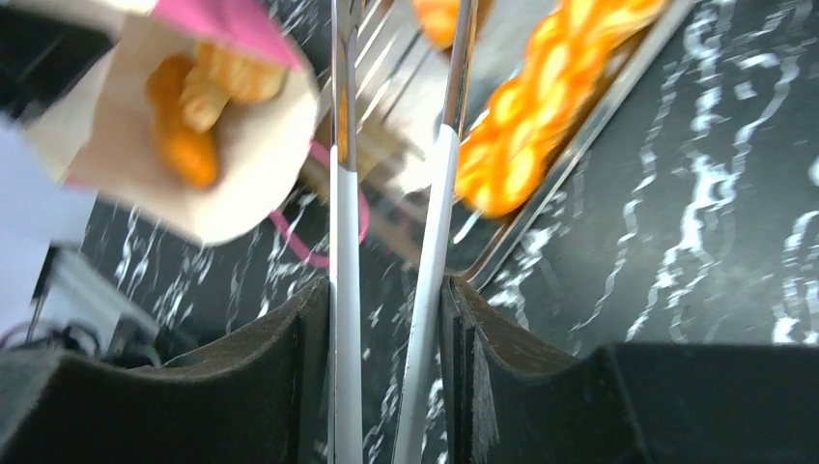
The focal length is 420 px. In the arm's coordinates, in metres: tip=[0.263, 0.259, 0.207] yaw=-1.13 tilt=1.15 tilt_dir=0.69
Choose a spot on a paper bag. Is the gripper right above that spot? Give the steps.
Paper bag: pixel (89, 135)
Where the gripper would land: (386, 284)
Error right in the image ≈ -0.268 m
Error up in the image ≈ 0.124 m
Image right, in the arm's axes = (cos(yaw), sin(yaw)) = (cos(-1.13), sin(-1.13)) = (0.427, -0.904)
Image up, in the arm's axes = (-sin(yaw), cos(yaw)) = (0.904, 0.427)
Move = error right * image right + error up * image up = -0.268 * (0.427, -0.904) + 0.124 * (0.904, 0.427) = (-0.002, 0.295) m
New position = tip + move = (0.263, 0.259) + (-0.002, 0.295) = (0.261, 0.554) m
Length of the move = sqrt((-0.002)^2 + 0.295^2) = 0.295 m
Lined up (within 0.02 m)? 0.295 >= 0.02, so no
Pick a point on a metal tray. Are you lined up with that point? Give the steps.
Metal tray: pixel (402, 68)
Where the gripper would land: (386, 284)
Error right in the image ≈ -0.091 m (measured in the arm's xy plane; from this camera angle, the point appears right of the landing spot)
Error up in the image ≈ 0.220 m
Image right, in the arm's axes = (cos(yaw), sin(yaw)) = (cos(-1.13), sin(-1.13)) = (0.427, -0.904)
Image up, in the arm's axes = (-sin(yaw), cos(yaw)) = (0.904, 0.427)
Move = error right * image right + error up * image up = -0.091 * (0.427, -0.904) + 0.220 * (0.904, 0.427) = (0.160, 0.176) m
New position = tip + move = (0.263, 0.259) + (0.160, 0.176) = (0.423, 0.435) m
Length of the move = sqrt(0.160^2 + 0.176^2) = 0.238 m
Lined up (within 0.02 m)? 0.238 >= 0.02, so no
